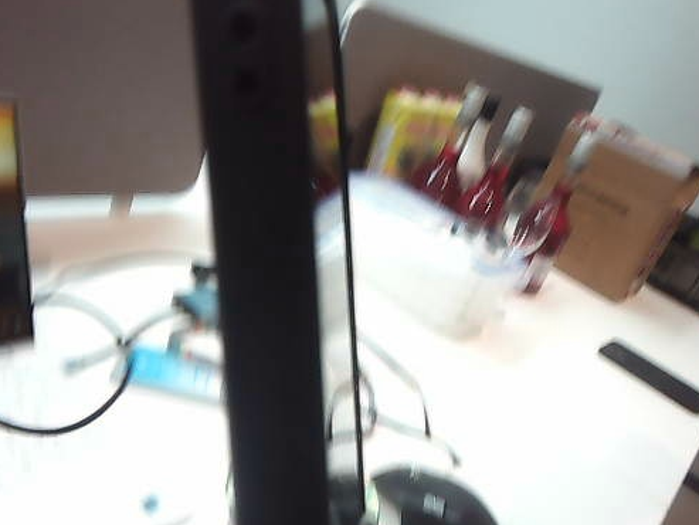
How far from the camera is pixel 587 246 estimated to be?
1.24 meters

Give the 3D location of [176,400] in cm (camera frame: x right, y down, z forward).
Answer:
(-14.5, 11.6, 54.7)

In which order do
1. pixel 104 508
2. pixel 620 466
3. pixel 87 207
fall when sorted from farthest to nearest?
pixel 87 207 > pixel 620 466 > pixel 104 508

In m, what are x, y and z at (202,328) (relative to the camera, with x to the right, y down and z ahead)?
(-0.147, 0.066, 0.651)

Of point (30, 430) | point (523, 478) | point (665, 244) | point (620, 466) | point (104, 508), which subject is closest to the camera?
point (104, 508)

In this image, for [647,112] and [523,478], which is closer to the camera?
[523,478]

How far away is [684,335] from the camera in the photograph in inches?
47.47

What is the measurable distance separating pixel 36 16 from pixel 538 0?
1.87 metres

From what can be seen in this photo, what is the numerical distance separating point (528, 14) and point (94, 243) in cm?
185.4

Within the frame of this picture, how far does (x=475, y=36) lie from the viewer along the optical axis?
2.28m

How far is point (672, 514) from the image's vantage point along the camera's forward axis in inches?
76.30

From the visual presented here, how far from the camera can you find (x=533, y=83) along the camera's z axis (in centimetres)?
145.3

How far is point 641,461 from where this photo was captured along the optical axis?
722 millimetres

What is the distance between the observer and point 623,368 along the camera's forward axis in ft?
3.10

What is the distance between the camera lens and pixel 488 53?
4.109 feet

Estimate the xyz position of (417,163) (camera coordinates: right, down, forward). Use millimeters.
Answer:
(117, -169, 1110)

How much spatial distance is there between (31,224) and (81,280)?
11.5 cm

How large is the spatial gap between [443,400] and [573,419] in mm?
185

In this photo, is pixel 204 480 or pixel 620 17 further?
pixel 620 17

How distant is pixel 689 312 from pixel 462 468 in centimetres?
98.7

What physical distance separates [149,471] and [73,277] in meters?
0.28

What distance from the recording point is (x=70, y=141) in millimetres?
720

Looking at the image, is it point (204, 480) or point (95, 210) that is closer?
point (204, 480)
